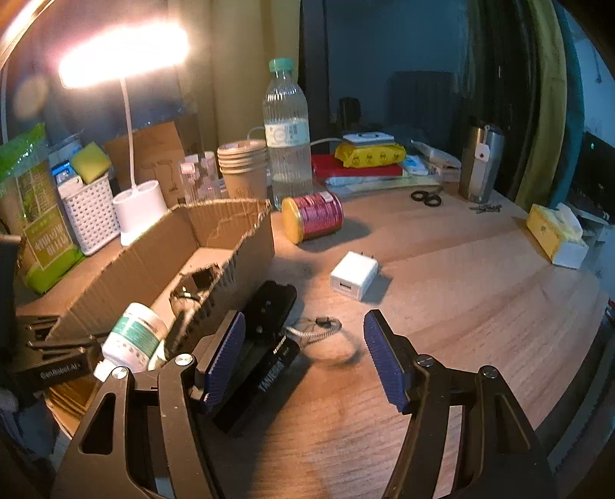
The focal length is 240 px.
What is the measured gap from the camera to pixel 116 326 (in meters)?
0.141

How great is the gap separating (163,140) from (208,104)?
155 millimetres

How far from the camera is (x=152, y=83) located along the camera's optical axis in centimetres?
30.7

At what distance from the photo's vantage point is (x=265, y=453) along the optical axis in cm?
11.1

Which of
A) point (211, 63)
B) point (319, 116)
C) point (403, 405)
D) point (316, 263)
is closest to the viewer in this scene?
point (403, 405)

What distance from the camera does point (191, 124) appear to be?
36.5 cm

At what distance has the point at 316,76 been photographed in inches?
18.06

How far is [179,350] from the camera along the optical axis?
10.5 cm

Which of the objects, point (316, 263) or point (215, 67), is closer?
point (316, 263)

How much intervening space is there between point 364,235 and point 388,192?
0.162 meters

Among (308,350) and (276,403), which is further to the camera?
(308,350)

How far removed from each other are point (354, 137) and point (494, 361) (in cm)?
42.6

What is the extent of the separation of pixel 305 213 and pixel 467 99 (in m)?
0.928

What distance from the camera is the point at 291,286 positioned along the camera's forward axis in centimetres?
21.7

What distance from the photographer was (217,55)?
1.061 feet

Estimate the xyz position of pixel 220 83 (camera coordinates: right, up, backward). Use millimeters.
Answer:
(-169, 337, -367)

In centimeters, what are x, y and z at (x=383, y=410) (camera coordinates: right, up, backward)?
(5.6, -11.1, -13.2)

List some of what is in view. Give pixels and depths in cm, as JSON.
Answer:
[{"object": "charger", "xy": [355, 275], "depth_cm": 21.7}]
